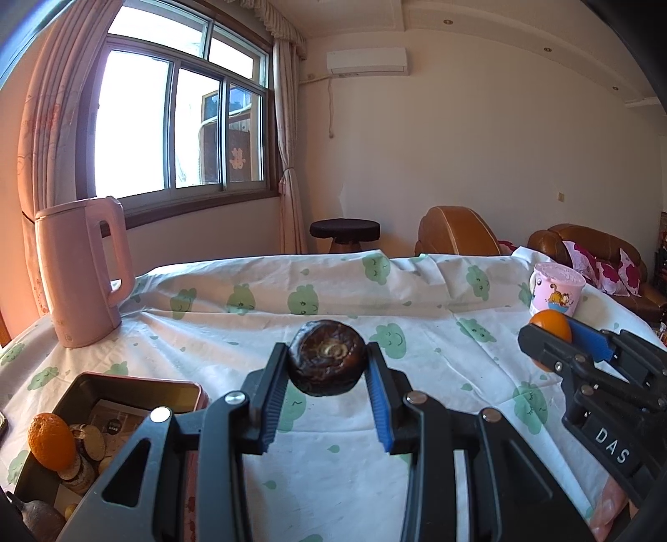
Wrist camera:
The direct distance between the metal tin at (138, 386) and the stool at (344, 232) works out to 194 cm.
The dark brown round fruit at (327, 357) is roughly 3 cm across.
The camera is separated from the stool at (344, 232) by 201 cm.
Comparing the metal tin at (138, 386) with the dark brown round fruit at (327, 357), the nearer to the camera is the dark brown round fruit.
